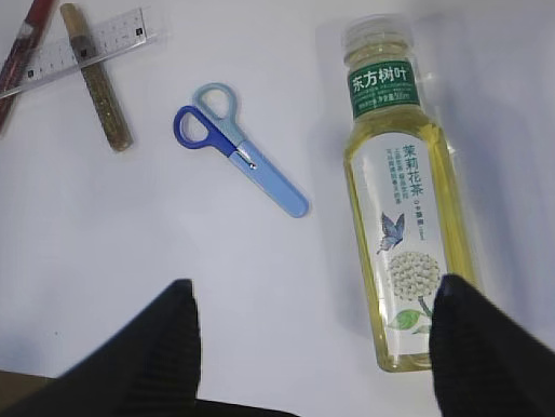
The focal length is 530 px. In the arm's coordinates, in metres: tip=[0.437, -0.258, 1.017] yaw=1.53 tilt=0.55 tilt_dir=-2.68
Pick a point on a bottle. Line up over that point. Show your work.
Bottle: at (413, 239)
Spot straight below the gripper: (394, 243)
Error right in the picture ≈ 0.010 m
Error up in the picture ≈ 0.002 m
Picture right, in the arm's axes = (cos(yaw), sin(yaw)) = (cos(1.53), sin(1.53)) = (0.041, 0.999)
Picture up, in the arm's axes = (-sin(yaw), cos(yaw)) = (-0.999, 0.041)
Move = error right * picture right + error up * picture up = 0.010 * (0.041, 0.999) + 0.002 * (-0.999, 0.041) = (-0.002, 0.010) m
New position = tip + move = (0.437, -0.258) + (-0.002, 0.010) = (0.435, -0.248) m
Distance to move = sqrt((-0.002)^2 + 0.010^2) = 0.010 m
Lined up already (within 0.02 m)? 0.010 < 0.02, so yes
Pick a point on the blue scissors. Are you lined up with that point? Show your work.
Blue scissors: at (225, 136)
Spot straight below the gripper: (394, 243)
Error right in the picture ≈ -0.128 m
Error up in the picture ≈ 0.070 m
Picture right, in the arm's axes = (cos(yaw), sin(yaw)) = (cos(1.53), sin(1.53)) = (0.041, 0.999)
Picture up, in the arm's axes = (-sin(yaw), cos(yaw)) = (-0.999, 0.041)
Move = error right * picture right + error up * picture up = -0.128 * (0.041, 0.999) + 0.070 * (-0.999, 0.041) = (-0.075, -0.125) m
New position = tip + move = (0.437, -0.258) + (-0.075, -0.125) = (0.362, -0.383) m
Distance to move = sqrt((-0.075)^2 + (-0.125)^2) = 0.146 m
Lined up (within 0.02 m)? 0.146 >= 0.02, so no
